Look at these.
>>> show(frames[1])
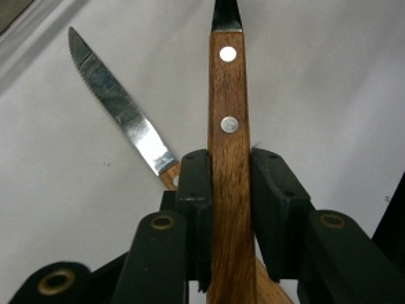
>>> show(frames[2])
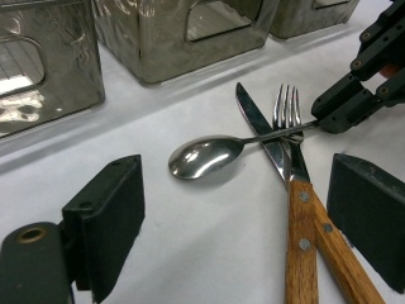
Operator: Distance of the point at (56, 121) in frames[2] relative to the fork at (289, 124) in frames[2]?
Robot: ~17.0 cm
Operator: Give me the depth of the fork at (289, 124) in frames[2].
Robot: Roughly 21.7 cm.
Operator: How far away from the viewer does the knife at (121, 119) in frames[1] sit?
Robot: About 16.6 cm from the camera.
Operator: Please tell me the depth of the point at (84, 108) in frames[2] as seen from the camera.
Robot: Its depth is about 19.5 cm.
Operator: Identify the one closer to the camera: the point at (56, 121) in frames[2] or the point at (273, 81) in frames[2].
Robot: The point at (56, 121) in frames[2].
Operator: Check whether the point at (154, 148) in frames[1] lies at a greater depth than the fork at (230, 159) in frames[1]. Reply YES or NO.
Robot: YES.
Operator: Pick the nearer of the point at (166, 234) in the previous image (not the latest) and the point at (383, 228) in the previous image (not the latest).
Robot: The point at (166, 234) in the previous image (not the latest) is closer to the camera.
